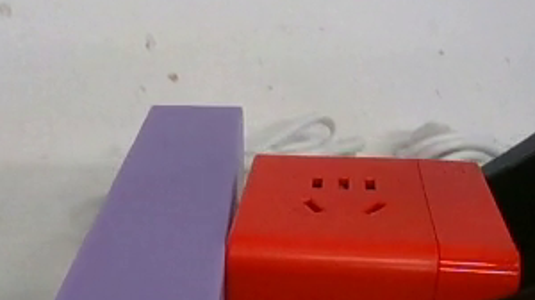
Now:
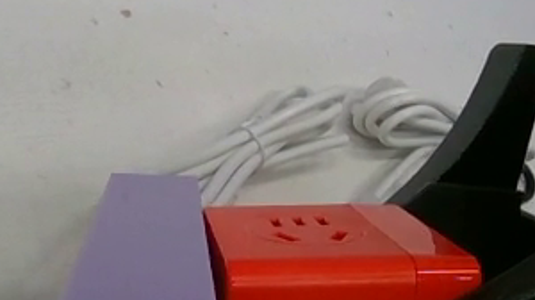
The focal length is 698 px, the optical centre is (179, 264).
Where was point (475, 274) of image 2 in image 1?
moved
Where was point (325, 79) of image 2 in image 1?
[371, 125]
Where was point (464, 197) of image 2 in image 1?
moved
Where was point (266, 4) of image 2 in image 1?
[312, 55]
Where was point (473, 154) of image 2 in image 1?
moved
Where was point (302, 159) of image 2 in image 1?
hidden
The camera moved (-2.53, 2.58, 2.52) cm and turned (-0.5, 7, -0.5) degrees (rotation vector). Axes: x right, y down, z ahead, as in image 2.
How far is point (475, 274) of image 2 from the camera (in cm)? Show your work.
In image 1: it moved, so can't triangulate
Depth ≈ 15.5 cm
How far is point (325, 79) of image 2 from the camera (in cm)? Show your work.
In image 1: (371, 125)
Lens distortion: small
With the camera's turn undone = (371, 125) rotated by (0.5, -7, 0.5) degrees = (283, 124)
Shift in y = 124 - 79 = 45 px
Pixels from centre = 124 - 264 = -140 px
Depth = (focal length × move down - pixels from centre × move ahead) / shift = (698 × 2.58 - (-140) × 2.52) / 45 = (1800.84 - (-352.8)) / 45 = 2153.64 / 45 = 47.9 cm
